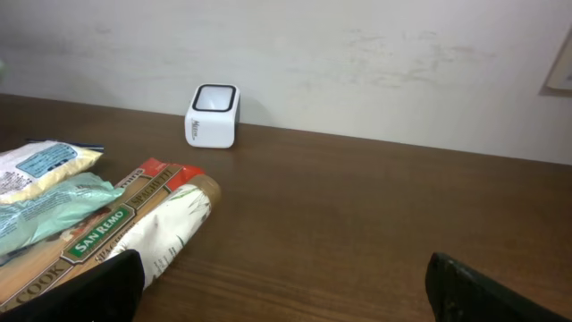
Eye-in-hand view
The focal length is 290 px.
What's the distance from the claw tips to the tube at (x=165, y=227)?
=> 23.6 cm, roughly.
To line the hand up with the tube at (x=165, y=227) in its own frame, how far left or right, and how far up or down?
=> It's 12.1 cm left and 11.4 cm down in the gripper's frame.
